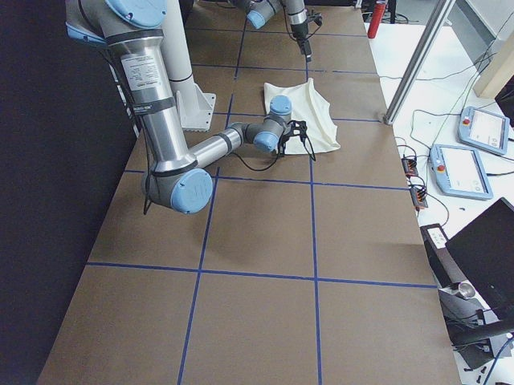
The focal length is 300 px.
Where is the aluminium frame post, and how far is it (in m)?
(439, 14), 1.018 m
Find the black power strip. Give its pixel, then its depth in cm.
(418, 194), 128.0 cm
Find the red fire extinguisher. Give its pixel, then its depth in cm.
(378, 14), 196.3 cm
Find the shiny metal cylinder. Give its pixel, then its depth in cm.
(465, 289), 106.3 cm
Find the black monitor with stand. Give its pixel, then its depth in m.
(484, 249), 0.864 m
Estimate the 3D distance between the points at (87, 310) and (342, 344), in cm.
80.3
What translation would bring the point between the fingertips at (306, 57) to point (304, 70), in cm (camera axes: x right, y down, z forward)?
3.9, -5.2, 28.5
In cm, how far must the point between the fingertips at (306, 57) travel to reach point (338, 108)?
29.8
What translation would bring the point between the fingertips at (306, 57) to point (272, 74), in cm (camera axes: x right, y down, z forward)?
-14.7, -2.2, 26.7
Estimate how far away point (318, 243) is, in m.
1.08
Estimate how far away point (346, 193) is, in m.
1.21
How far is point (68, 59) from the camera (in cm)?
91.5
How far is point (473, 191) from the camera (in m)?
1.30
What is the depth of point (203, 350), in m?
0.88
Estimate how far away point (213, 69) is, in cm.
169.7
